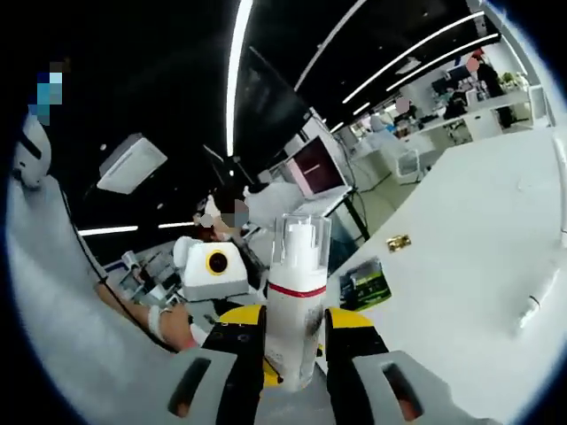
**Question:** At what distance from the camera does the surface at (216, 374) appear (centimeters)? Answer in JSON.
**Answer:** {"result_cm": 4.3}

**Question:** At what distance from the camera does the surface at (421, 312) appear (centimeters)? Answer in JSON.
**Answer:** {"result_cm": 22.7}

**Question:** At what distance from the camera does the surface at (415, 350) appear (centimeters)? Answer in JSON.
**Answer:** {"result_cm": 17.7}

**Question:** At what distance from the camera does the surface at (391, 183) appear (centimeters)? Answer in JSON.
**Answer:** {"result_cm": 315.3}

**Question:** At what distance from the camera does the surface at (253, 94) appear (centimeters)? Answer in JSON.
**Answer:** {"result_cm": 62.3}

